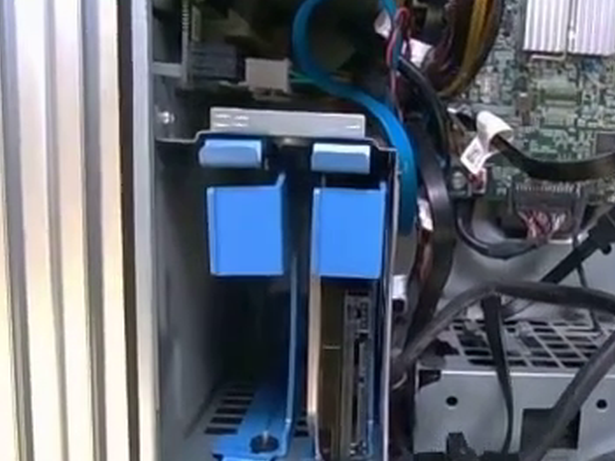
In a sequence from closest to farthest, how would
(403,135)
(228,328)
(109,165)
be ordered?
(403,135), (228,328), (109,165)

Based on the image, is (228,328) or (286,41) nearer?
(286,41)

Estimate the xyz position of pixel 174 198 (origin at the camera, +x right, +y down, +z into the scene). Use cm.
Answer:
(-4.0, -0.9, 22.1)

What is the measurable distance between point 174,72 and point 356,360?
0.333 feet

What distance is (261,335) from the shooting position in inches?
14.07

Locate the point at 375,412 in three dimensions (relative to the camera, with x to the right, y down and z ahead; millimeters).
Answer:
(22, 59, 219)

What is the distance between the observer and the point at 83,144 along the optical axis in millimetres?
368

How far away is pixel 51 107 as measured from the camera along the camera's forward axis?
366 millimetres

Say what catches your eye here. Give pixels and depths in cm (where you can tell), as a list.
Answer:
- disk (351, 382): 21.5 cm
- blue cable (300, 27)

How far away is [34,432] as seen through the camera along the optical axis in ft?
1.267

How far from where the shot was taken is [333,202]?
8.00 inches

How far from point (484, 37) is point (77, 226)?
0.227m

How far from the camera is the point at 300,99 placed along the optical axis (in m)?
0.267

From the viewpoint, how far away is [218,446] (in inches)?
9.79

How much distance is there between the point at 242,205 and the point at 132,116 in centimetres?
3.8

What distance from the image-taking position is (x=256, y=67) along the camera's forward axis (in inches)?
9.97

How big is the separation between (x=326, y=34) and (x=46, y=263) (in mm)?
192
